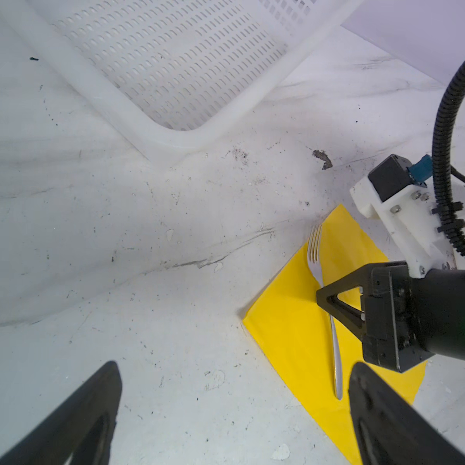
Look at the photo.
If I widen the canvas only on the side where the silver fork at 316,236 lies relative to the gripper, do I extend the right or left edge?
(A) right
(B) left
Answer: A
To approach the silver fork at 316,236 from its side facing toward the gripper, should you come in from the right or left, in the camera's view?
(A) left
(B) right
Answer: A
